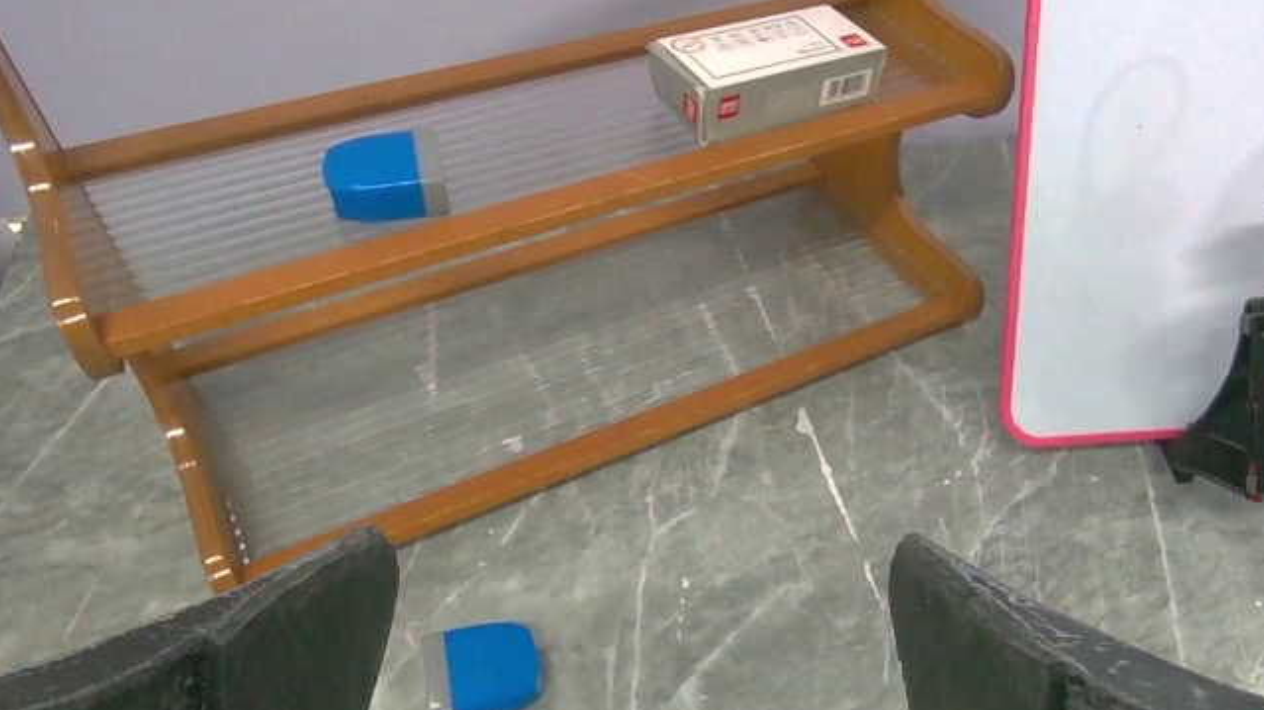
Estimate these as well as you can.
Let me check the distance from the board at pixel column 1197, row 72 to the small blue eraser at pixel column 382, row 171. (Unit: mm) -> 421mm
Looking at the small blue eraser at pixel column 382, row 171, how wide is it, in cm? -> 5.1cm
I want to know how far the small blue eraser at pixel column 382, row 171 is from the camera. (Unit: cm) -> 38.1cm
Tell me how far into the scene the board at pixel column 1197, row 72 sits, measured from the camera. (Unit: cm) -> 44.8cm
